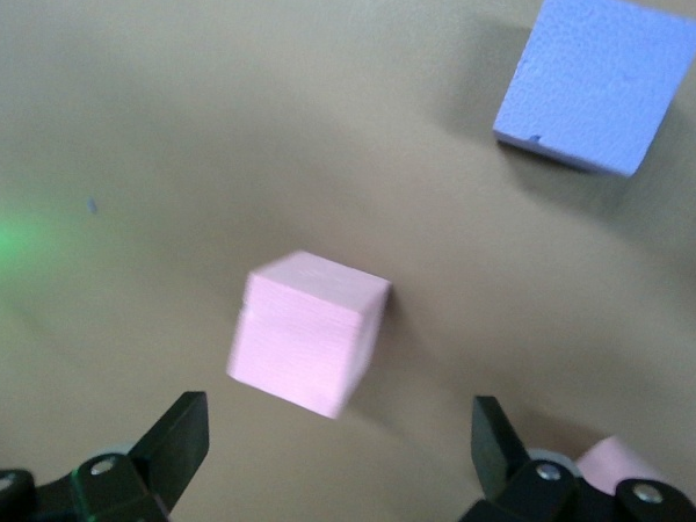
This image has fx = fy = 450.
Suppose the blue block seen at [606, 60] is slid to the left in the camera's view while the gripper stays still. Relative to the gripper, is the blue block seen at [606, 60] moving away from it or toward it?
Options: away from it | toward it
toward it
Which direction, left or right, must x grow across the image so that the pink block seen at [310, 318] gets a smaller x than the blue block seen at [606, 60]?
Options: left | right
right
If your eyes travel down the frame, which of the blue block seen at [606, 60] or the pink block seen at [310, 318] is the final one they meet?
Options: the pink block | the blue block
the pink block
